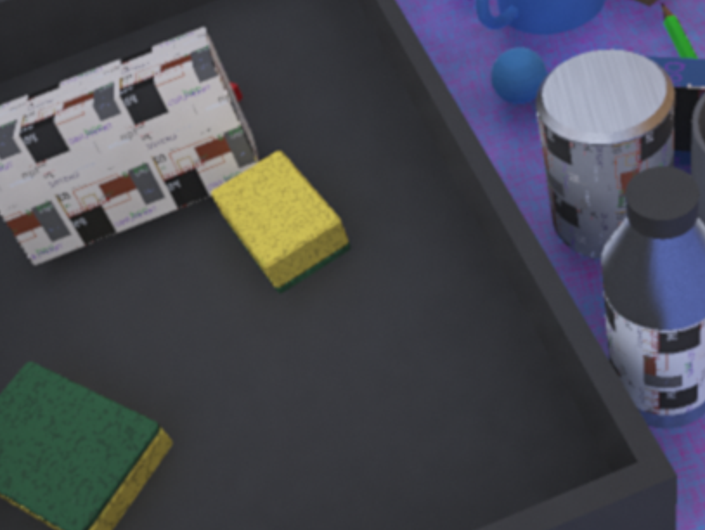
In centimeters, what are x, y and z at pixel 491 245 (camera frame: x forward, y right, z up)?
(58.5, 8.7, 1.2)

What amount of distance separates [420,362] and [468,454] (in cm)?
6.6

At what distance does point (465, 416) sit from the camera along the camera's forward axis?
1.721 feet

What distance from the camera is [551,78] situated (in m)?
0.516

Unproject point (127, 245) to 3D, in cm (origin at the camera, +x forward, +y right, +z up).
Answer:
(67.4, -16.0, 1.4)

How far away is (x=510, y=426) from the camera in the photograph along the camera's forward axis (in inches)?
20.24

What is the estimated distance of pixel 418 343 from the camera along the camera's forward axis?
0.561 m

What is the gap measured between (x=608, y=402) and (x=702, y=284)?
6.9 centimetres

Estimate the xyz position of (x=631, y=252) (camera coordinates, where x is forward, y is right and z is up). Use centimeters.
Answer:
(40.6, 12.2, 0.6)

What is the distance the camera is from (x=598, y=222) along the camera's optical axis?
53.5 centimetres

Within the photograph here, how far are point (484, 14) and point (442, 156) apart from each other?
116mm

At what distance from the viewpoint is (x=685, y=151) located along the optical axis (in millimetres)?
584

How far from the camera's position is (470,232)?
602 millimetres

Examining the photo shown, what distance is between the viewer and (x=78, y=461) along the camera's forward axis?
542 mm

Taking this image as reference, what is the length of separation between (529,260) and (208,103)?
253 mm

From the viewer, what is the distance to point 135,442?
0.540 metres
